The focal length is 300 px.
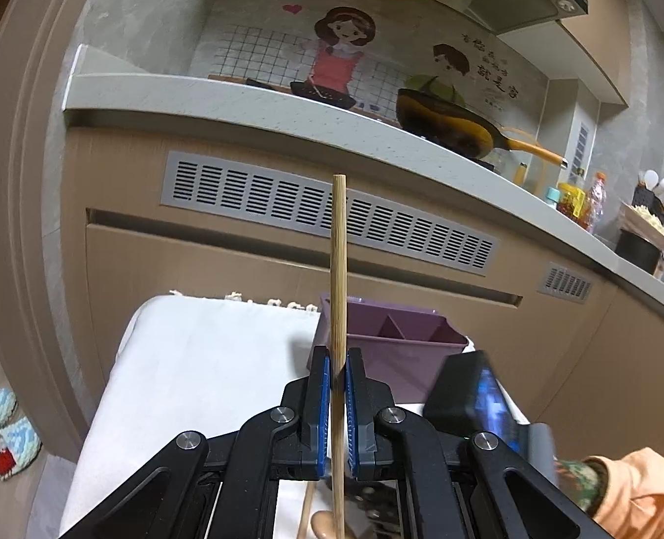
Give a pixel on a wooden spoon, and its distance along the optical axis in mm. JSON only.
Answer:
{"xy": [328, 533], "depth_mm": 180}

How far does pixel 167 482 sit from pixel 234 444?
21mm

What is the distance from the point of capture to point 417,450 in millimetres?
61

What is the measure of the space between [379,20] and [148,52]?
750 millimetres

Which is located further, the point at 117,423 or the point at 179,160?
the point at 179,160

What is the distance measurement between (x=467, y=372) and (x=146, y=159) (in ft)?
1.511

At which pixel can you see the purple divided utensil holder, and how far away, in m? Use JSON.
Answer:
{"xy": [398, 341], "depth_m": 0.317}

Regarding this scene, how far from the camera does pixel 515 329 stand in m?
0.638

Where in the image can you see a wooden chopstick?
(339, 257)

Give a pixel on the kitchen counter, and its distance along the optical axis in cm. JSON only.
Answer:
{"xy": [285, 109], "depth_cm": 35.1}

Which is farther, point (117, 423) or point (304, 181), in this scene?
point (304, 181)

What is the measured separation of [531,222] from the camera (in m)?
0.492

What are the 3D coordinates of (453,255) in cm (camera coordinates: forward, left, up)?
(51.6, -21.8, 2.6)

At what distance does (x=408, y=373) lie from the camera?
344 mm

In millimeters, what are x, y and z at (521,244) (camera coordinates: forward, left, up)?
(540, -395, 53)

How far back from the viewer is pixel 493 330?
0.619 m

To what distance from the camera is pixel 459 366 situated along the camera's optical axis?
18.1 centimetres

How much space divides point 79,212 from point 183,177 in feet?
0.667

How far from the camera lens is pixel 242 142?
0.381m

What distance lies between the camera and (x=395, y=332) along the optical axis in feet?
1.246
